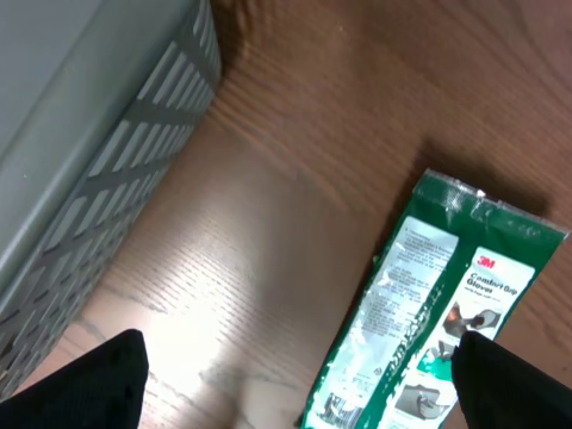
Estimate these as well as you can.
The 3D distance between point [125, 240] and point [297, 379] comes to 222 mm.
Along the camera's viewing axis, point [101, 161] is 170 mm out.
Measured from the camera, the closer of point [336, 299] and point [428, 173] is point [428, 173].
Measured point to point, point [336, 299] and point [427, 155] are 165 mm apart.
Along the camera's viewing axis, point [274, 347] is 393 mm out.
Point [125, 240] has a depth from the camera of 378 mm.
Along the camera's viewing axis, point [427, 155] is 362 mm out.
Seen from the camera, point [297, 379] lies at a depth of 398 mm.
